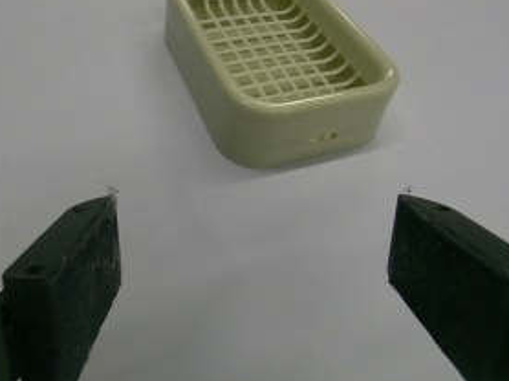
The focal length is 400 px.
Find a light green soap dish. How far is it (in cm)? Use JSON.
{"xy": [290, 76], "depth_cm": 20.4}
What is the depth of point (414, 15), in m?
0.277
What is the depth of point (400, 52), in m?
0.248
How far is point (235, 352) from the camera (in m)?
0.133
